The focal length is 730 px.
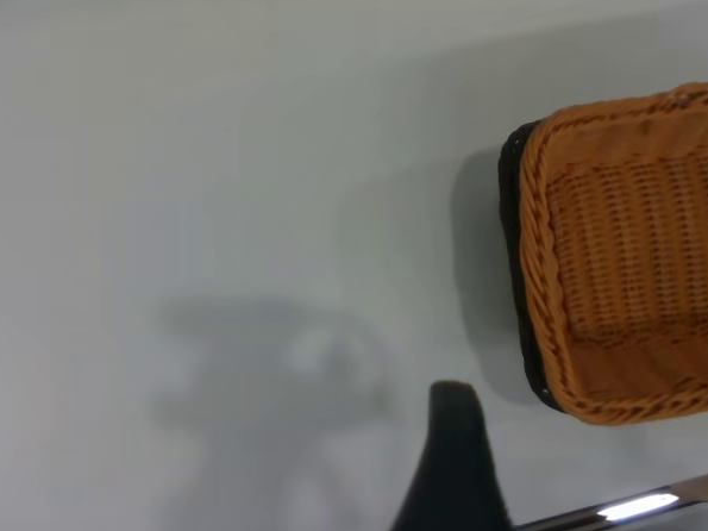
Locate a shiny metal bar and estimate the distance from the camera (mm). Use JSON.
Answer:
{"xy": [639, 508], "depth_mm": 574}

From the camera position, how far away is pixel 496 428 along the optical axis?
57.1 cm

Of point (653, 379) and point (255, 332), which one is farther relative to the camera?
point (255, 332)

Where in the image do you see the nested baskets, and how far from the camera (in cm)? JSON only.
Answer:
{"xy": [628, 247], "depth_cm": 54.6}

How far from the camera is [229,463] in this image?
0.553m

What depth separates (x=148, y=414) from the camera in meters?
0.551

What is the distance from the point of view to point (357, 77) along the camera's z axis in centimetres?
58.5

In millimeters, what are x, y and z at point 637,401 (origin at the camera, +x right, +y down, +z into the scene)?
(175, 84, 451)

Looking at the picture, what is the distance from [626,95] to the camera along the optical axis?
60.0 centimetres

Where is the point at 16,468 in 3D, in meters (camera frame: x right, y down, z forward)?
(-0.247, 0.148, 0.540)

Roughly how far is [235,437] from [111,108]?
0.269 m

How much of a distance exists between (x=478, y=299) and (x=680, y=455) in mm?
202

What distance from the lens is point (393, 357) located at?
569mm

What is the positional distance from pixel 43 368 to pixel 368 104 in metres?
0.319

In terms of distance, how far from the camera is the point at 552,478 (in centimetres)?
57.1

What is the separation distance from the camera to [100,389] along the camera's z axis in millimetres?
550

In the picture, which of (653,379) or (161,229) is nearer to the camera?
(653,379)

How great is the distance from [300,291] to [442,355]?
0.122 metres
